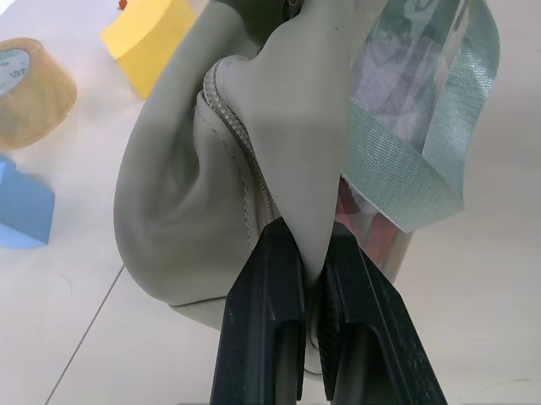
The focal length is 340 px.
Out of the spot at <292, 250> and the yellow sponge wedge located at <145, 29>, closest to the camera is the spot at <292, 250>.
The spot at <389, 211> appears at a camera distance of 12 cm.
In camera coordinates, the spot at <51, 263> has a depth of 25 cm.
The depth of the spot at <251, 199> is 9 cm.
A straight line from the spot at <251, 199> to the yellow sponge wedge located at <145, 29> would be 27 cm long.
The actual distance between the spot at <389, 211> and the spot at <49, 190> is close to 28 cm.
